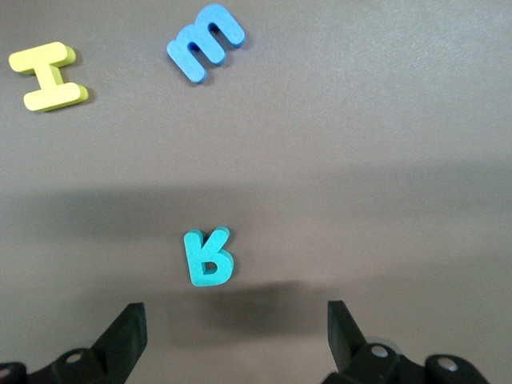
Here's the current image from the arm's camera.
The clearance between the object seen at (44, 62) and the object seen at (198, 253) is 4 inches.
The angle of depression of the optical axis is 79°.
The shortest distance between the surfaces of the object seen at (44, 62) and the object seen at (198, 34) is 2 inches.
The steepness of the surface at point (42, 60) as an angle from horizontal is 0°.
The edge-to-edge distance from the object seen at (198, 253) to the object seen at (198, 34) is 3 inches.
